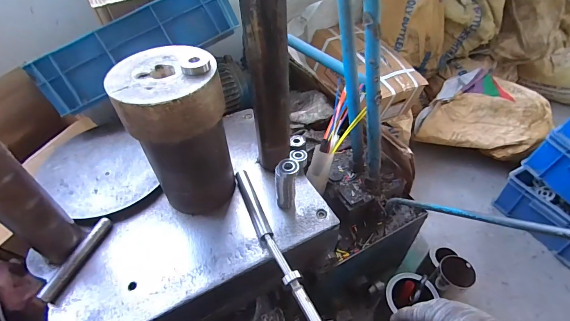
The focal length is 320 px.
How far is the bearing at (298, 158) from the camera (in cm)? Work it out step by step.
Endpoints: (289, 157), (307, 157)
Physical size ≈ 3.8 cm
Size in pixels = 307 - 289 = 18 px
Depth = focal length × physical size / size in pixels = 320 × 3.8 / 18 = 67.6 cm
